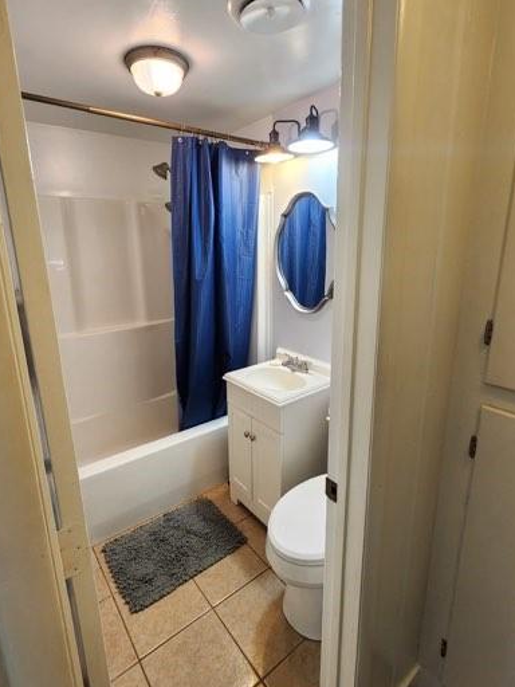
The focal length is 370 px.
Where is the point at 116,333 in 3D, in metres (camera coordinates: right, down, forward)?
(-1.06, -0.08, 2.68)

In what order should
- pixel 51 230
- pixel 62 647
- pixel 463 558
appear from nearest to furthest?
1. pixel 62 647
2. pixel 463 558
3. pixel 51 230

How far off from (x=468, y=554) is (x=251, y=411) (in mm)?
1091

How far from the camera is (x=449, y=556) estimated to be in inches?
45.2

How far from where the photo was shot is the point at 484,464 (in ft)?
3.35

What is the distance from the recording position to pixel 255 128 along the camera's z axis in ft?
7.54

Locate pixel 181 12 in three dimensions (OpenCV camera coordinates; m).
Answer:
(-0.27, -1.16, 1.23)

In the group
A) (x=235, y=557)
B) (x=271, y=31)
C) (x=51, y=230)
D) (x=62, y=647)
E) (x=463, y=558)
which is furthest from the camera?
(x=51, y=230)

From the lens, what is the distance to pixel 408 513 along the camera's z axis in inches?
40.7

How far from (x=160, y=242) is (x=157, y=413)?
1353mm

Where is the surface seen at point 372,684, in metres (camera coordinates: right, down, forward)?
(0.32, 0.97, 1.08)

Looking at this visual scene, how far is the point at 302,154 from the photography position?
2.06 metres

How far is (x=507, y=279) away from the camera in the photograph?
2.97ft

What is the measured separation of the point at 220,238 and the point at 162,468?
1.40 m

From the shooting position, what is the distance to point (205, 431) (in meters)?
2.21

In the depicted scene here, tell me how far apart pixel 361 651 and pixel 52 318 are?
3.64 feet

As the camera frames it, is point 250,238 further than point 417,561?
Yes

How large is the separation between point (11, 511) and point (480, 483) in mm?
1107

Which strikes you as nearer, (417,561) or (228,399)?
(417,561)

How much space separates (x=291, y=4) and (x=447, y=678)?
2.23m

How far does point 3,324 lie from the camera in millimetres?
354

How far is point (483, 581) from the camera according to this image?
3.52 ft

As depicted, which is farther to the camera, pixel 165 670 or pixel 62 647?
pixel 165 670
